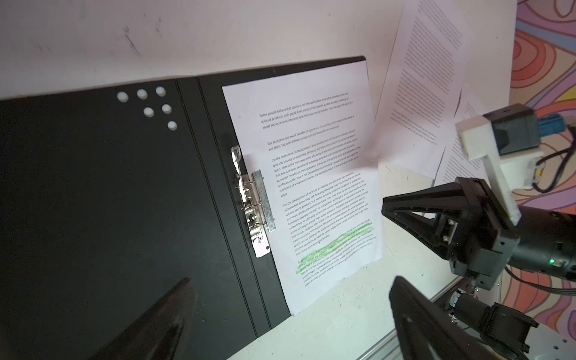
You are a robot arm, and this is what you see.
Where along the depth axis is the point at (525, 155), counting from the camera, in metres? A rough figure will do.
0.16
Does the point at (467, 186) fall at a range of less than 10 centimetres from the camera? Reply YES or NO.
NO
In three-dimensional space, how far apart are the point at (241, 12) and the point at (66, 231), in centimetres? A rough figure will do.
25
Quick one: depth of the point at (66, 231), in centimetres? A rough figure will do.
17
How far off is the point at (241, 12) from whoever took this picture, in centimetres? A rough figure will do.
21
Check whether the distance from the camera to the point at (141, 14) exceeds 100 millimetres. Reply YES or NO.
YES
